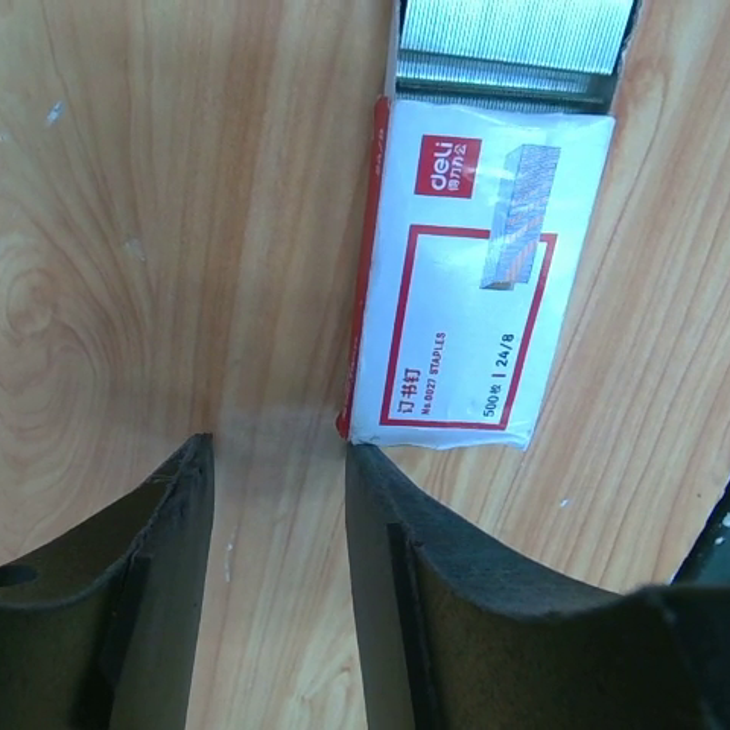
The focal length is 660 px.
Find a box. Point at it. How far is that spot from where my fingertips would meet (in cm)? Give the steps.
Where the fingertips would meet: at (277, 448), depth ≈ 14.9 cm
Box: at (457, 289), depth ≈ 12.1 cm
Forward = object depth − fingertip depth = 12.1 − 14.9 = -2.8 cm
Right of the fingertips ≈ 3.3 cm
Down from the fingertips ≈ -3.2 cm
Straight-line distance = √(forward² + right² + down²) = √((-2.8)² + 3.3² + (-3.2)²) = 5.4 cm
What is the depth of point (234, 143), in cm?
12.1
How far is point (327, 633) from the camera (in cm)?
18.1
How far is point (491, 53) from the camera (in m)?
0.106
